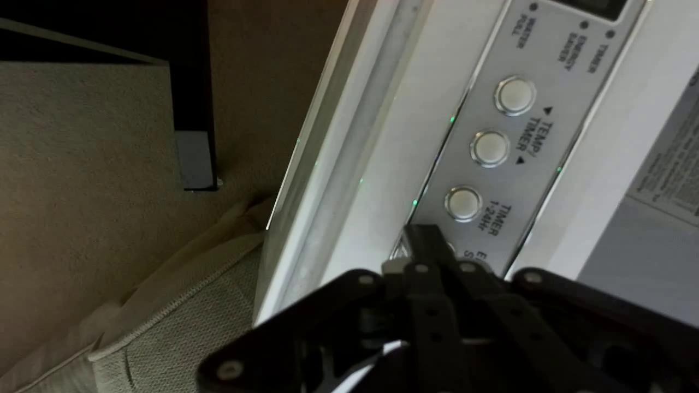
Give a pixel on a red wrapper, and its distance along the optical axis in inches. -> Not in the image.
